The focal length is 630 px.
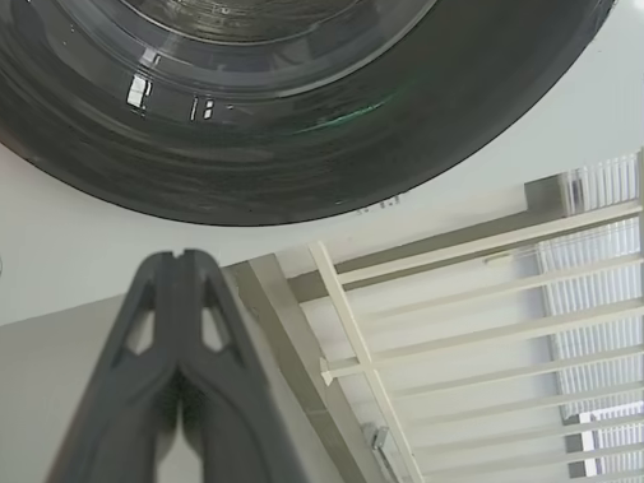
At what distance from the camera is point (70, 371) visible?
90.7cm

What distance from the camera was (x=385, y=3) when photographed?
45.9cm

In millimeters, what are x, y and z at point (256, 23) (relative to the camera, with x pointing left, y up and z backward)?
(49, 170, -474)

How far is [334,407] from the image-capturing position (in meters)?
2.116

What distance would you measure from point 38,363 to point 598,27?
2.533ft

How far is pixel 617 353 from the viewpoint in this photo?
6.563ft

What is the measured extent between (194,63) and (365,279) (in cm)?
142.0

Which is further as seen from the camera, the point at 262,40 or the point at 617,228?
the point at 617,228

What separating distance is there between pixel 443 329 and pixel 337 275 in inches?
15.60

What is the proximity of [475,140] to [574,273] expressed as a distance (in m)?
1.468

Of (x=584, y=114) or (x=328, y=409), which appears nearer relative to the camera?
(x=584, y=114)

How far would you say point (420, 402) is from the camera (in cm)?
221.4

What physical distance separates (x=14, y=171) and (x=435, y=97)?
34.5 centimetres

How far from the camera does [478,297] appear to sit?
1925 millimetres

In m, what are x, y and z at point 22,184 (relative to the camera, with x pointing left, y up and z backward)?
(0.256, 0.048, -0.495)

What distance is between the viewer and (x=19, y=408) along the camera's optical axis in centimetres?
77.8

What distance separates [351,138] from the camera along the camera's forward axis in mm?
496

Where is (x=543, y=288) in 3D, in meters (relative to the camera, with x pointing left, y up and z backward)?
(-0.611, -0.129, -1.887)

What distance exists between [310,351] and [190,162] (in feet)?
5.092

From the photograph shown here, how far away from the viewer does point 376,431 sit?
7.512ft

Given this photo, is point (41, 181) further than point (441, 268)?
No
